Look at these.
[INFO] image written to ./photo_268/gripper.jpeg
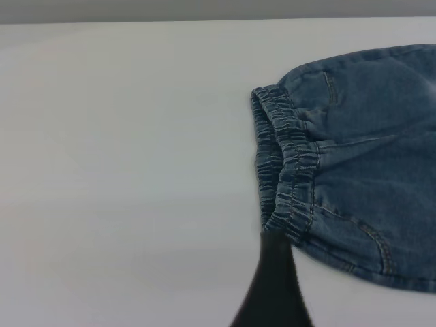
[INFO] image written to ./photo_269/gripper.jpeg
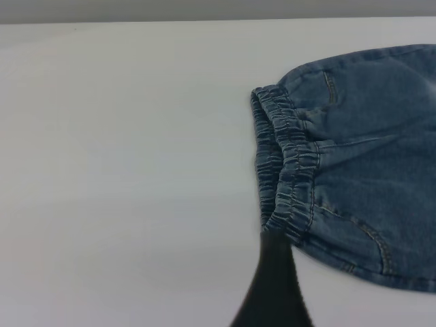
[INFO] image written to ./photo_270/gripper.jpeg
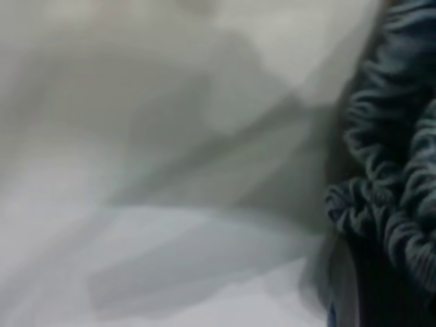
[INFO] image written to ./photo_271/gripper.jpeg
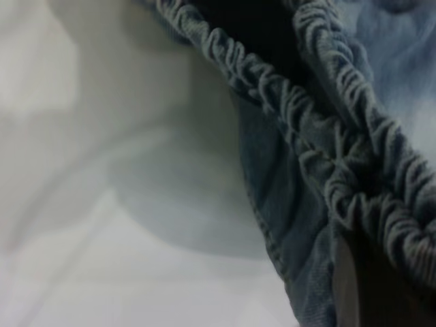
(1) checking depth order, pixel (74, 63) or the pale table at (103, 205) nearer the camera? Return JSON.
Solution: {"result": "pixel (74, 63)"}
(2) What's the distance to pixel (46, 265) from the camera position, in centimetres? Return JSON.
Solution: {"result_cm": 21.0}
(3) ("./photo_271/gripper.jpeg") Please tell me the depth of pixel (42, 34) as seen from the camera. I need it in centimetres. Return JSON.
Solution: {"result_cm": 18.1}
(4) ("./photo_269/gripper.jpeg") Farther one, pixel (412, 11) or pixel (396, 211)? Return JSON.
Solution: {"result": "pixel (412, 11)"}
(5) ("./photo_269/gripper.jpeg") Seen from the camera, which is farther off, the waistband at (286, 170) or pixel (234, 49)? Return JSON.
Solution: {"result": "pixel (234, 49)"}
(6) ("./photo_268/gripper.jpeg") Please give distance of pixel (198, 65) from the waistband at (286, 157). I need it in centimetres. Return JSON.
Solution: {"result_cm": 22.1}
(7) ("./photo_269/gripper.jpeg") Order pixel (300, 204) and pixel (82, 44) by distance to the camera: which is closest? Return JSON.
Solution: {"result": "pixel (300, 204)"}
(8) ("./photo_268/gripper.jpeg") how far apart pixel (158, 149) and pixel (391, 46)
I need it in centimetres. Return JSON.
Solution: {"result_cm": 41.0}
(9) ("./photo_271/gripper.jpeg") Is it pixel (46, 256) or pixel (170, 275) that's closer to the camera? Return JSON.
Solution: {"result": "pixel (46, 256)"}
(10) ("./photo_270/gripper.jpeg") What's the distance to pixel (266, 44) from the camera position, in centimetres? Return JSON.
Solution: {"result_cm": 9.2}
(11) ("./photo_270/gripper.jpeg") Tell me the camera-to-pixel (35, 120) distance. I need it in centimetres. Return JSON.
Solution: {"result_cm": 7.6}
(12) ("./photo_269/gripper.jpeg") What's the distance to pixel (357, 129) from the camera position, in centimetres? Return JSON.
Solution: {"result_cm": 53.7}
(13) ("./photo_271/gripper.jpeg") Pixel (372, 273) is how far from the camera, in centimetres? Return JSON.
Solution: {"result_cm": 9.8}
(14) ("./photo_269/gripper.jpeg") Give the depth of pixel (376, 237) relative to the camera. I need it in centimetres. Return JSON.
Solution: {"result_cm": 45.0}
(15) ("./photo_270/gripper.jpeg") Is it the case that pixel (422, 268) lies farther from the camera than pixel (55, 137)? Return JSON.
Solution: {"result": true}
